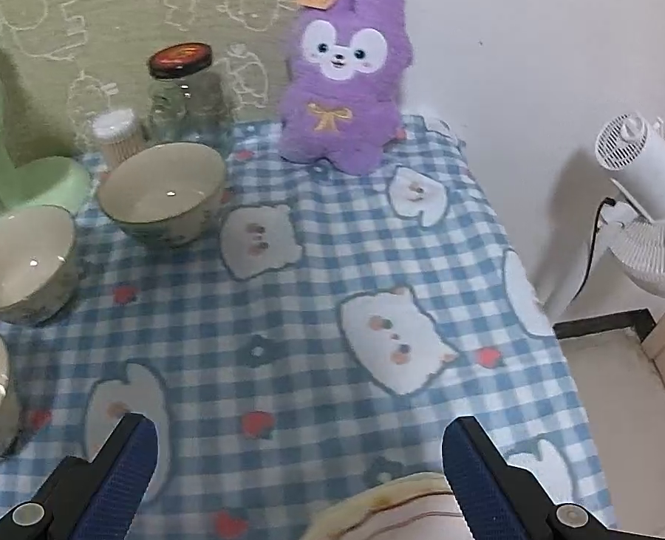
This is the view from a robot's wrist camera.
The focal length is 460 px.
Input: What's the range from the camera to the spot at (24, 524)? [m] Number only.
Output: 0.059
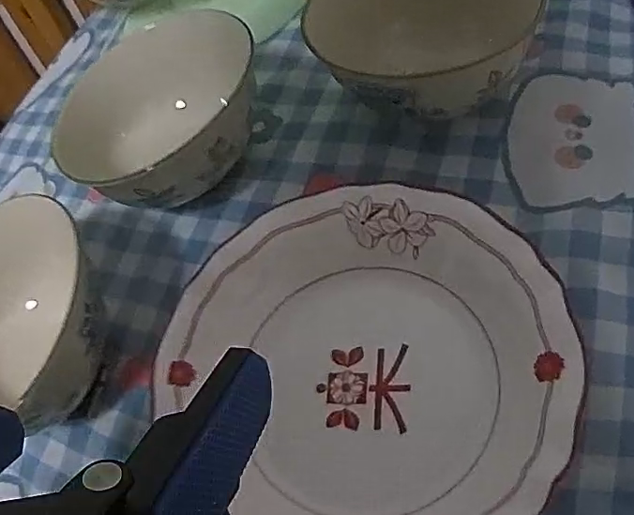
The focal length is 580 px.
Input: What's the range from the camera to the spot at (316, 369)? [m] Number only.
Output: 0.252
